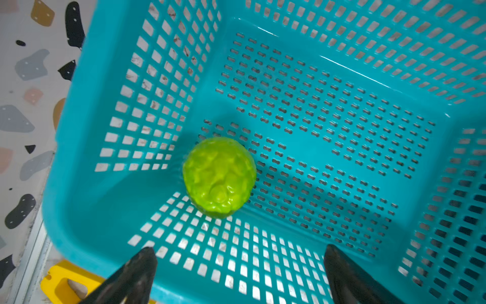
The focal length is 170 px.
less depth (the teal basket at [76, 126] vs the bare custard apple at [219, 176]): the teal basket
